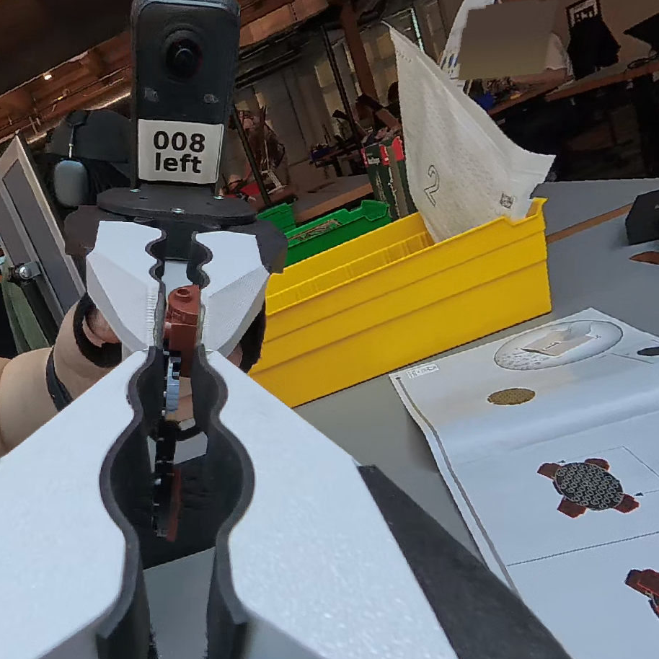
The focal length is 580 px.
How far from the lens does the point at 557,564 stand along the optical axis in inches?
11.66

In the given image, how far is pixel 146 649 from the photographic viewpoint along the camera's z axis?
2.90 inches

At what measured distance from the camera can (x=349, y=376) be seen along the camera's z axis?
22.95 inches

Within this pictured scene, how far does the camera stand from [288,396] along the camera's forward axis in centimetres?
57.6

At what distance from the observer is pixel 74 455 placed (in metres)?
0.087

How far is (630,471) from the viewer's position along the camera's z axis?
0.350m

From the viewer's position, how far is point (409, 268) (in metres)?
0.560
